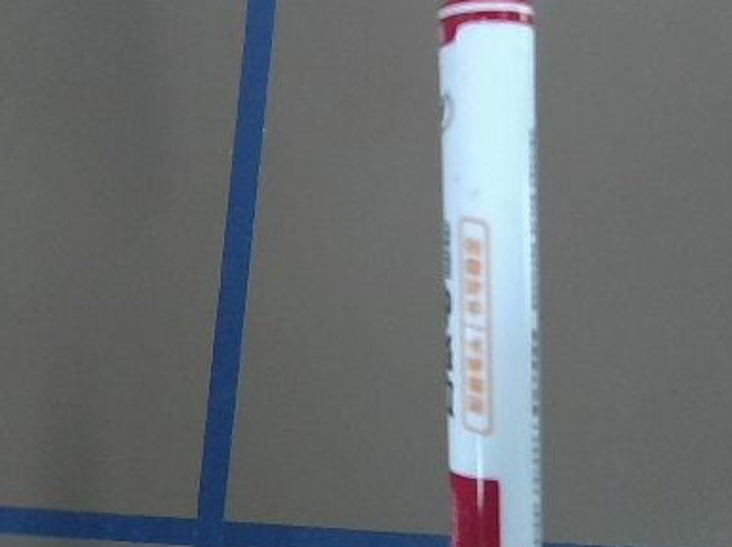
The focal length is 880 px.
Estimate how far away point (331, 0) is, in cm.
32.5
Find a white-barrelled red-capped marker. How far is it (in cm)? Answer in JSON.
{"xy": [481, 371], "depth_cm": 12.6}
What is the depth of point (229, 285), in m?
0.323
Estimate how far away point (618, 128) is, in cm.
33.6
